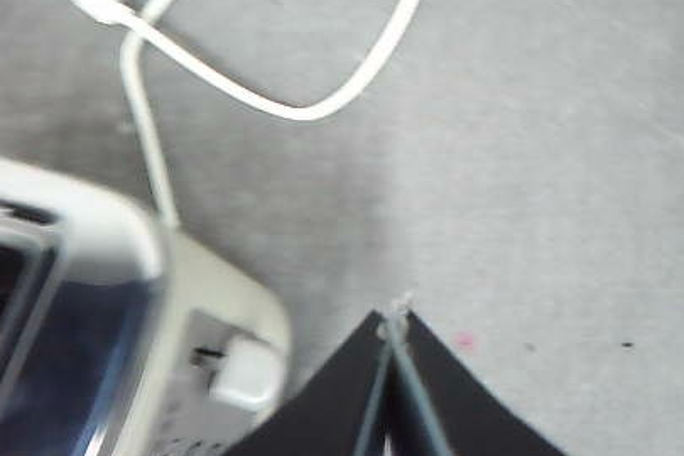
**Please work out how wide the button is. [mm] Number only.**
28

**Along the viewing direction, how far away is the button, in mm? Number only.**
302

